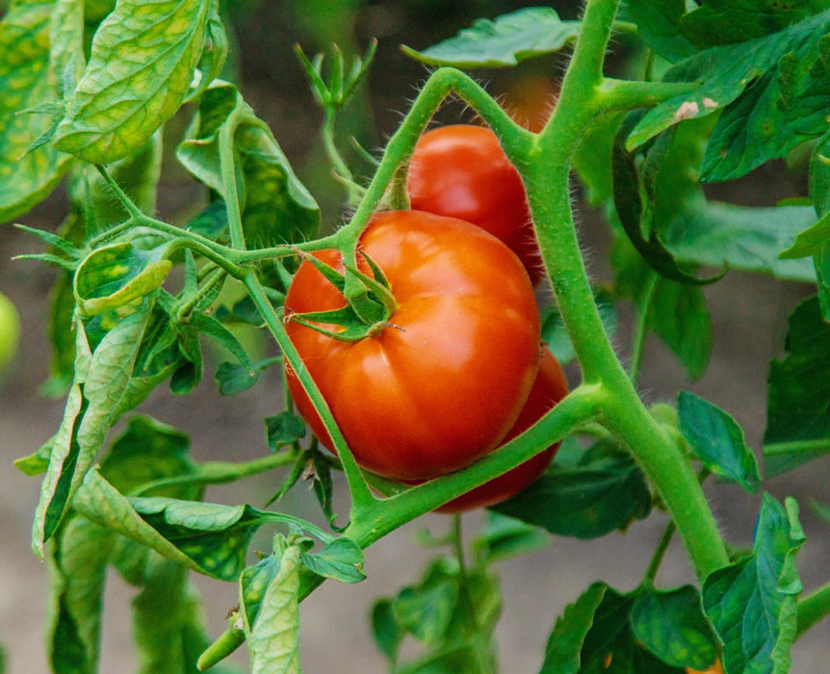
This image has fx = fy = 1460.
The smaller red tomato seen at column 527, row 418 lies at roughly 0.448 meters from the camera.
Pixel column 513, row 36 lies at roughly 0.508 meters from the camera.
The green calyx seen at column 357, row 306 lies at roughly 0.390 meters from the camera.
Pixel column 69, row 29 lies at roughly 0.450 meters from the camera.
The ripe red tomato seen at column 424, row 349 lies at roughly 0.392 meters from the camera.
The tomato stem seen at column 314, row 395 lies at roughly 0.386 meters from the camera.
